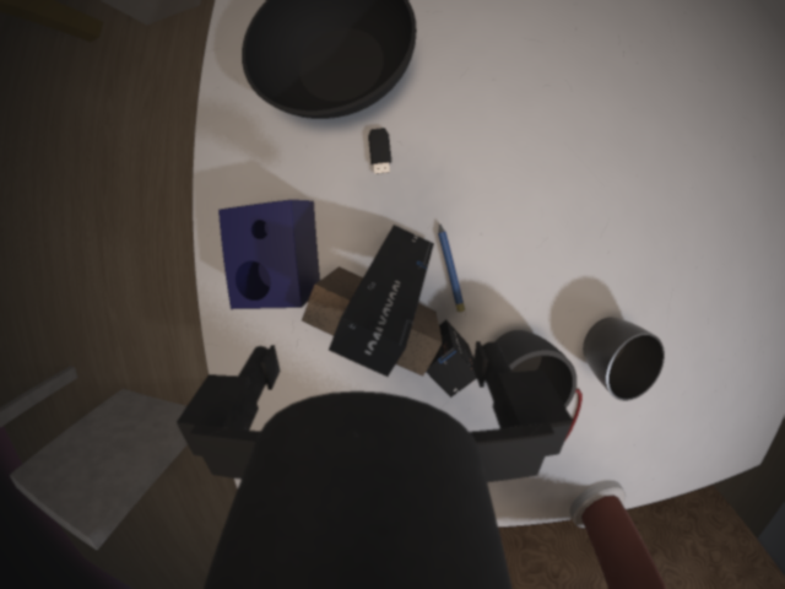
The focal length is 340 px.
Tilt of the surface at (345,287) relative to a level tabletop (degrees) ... 90
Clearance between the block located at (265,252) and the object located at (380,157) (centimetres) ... 6.4
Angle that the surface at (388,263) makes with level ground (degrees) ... 69
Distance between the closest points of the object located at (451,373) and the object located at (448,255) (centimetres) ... 1.3
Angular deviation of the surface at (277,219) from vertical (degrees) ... 90
